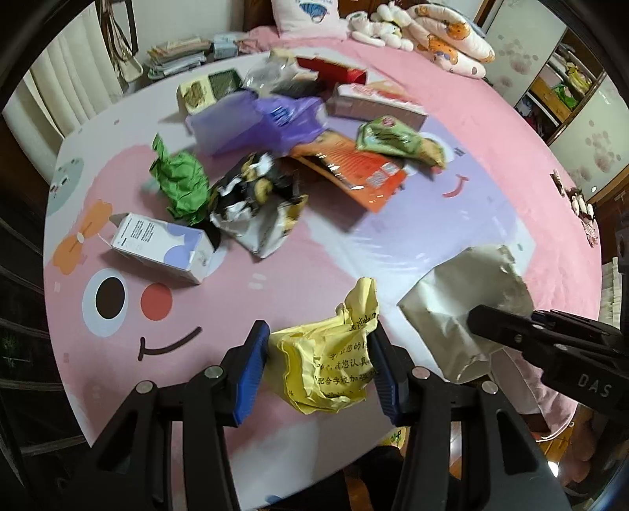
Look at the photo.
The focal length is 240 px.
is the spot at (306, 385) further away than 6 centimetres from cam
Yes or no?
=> yes
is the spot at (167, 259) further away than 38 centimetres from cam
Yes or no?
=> no
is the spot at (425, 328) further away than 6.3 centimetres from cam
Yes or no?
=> yes
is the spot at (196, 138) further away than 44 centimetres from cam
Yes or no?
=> no
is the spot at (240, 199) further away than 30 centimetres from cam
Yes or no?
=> no
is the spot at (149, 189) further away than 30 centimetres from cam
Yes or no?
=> no
